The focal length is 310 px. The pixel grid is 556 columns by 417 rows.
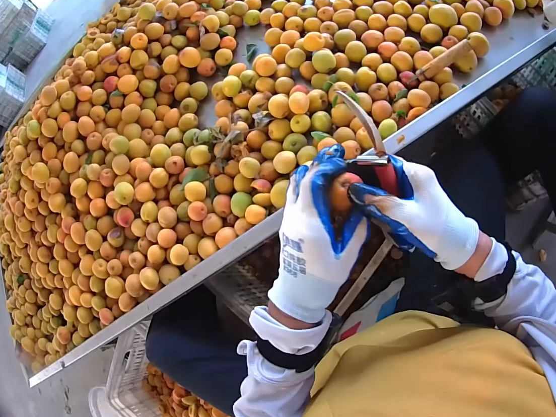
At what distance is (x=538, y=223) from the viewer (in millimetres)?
686

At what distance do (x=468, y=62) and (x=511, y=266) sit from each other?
1.239 feet

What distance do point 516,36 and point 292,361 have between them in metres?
0.734

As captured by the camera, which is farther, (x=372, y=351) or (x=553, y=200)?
(x=553, y=200)

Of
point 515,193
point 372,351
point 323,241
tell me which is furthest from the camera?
point 515,193

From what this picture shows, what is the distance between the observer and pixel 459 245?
26.1cm

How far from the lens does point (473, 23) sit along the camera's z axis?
439 mm

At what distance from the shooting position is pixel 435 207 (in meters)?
0.262

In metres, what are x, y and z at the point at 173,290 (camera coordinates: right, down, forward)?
(-0.185, 0.144, 0.509)

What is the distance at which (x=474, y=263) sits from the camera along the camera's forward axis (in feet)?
0.888

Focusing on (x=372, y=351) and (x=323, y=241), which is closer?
(x=323, y=241)

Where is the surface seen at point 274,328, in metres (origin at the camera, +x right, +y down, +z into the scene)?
(-0.006, 0.121, 0.295)

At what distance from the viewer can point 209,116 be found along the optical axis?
0.626 m

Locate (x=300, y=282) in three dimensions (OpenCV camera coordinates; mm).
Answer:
(20, 69, 285)

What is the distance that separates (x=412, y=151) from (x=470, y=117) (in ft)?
0.696

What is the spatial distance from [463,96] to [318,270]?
1.210ft

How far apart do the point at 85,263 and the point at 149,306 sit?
19.0 cm

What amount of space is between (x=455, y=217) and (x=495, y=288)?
10.0 centimetres

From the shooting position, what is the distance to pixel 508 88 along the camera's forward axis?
748 millimetres

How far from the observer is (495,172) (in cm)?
42.3

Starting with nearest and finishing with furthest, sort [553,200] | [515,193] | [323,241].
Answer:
1. [323,241]
2. [553,200]
3. [515,193]

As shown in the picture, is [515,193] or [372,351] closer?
[372,351]

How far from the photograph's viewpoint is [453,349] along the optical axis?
25.4cm
